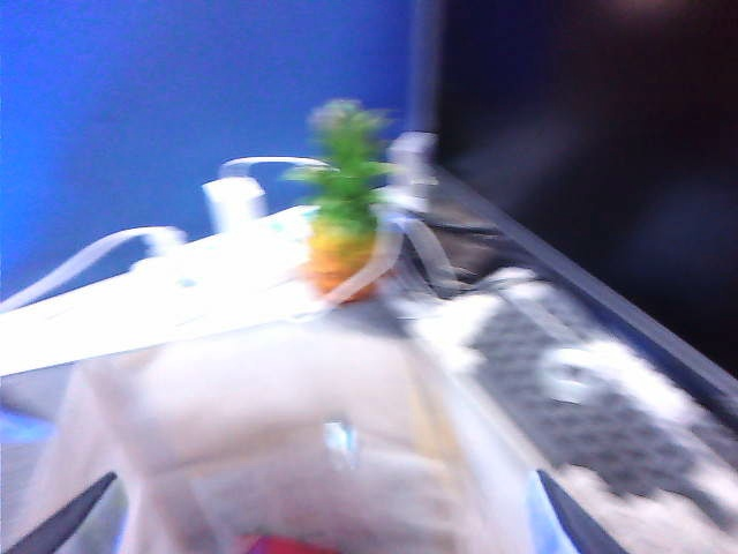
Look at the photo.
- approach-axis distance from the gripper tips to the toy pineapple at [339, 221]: 401 mm
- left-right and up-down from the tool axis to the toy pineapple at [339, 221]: left 35 mm, then down 140 mm
